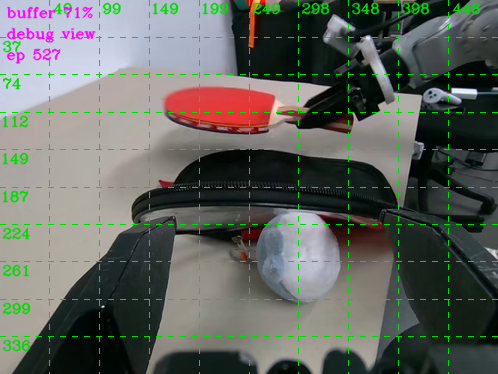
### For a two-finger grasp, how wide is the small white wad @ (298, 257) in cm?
6.8 cm.

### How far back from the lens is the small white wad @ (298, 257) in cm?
21.1 cm.

